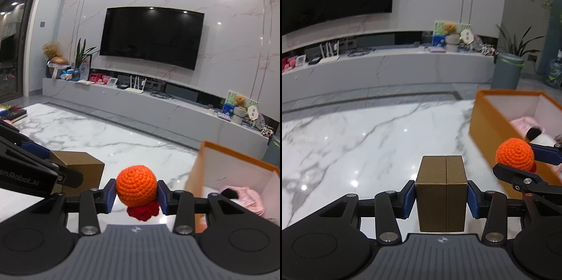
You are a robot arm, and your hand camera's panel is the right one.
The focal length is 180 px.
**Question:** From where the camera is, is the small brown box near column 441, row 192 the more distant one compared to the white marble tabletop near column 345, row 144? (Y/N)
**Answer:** N

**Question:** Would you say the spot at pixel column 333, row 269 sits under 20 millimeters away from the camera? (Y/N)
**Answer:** N

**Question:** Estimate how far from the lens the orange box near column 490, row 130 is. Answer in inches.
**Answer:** 13.2 inches

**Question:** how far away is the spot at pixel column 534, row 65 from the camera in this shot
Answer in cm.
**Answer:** 195.8 centimeters

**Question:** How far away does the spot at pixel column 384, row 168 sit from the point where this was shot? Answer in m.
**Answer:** 0.350 meters

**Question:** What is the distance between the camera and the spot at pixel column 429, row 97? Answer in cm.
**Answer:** 145.2 centimeters

